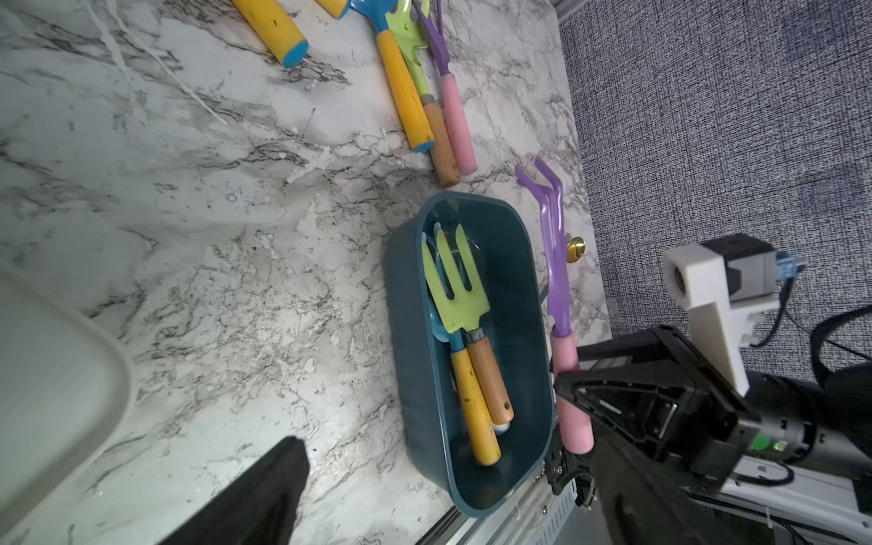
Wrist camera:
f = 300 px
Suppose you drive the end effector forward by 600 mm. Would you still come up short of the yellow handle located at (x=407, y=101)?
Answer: no
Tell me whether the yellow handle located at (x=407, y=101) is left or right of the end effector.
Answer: left
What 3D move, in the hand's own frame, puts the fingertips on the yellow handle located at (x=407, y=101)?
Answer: 36 mm to the left, 98 mm up, 268 mm forward
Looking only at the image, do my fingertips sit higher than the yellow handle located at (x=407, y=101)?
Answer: no
